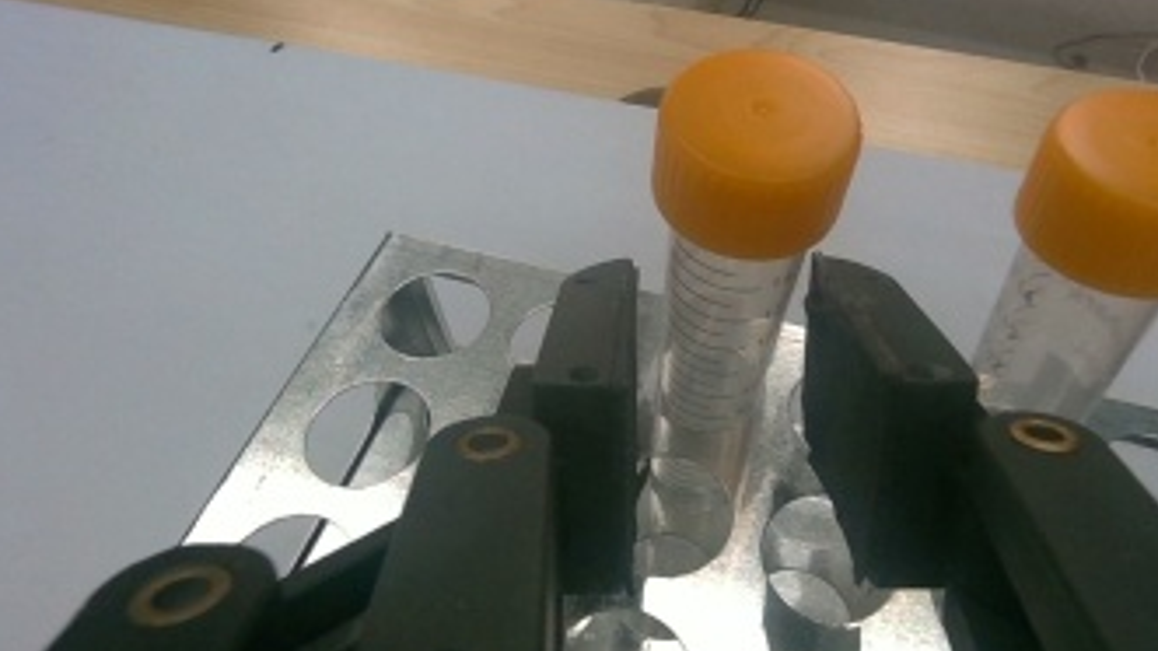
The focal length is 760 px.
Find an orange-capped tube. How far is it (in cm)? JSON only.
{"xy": [1145, 190], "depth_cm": 7.0}
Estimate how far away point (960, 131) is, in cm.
30.7
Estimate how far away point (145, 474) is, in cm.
18.7
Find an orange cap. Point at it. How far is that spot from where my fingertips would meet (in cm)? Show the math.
Where the fingertips would meet: at (727, 376), depth ≈ 11.2 cm
Orange cap: at (757, 113), depth ≈ 7.6 cm
Ahead = object depth − fingertip depth = 7.6 − 11.2 = -3.6 cm
Right of the fingertips ≈ 0.0 cm
Down from the fingertips ≈ -2.8 cm
Distance = √(ahead² + right² + down²) = √((-3.6)² + 0.0² + (-2.8)²) = 4.6 cm
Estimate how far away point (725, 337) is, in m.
0.08
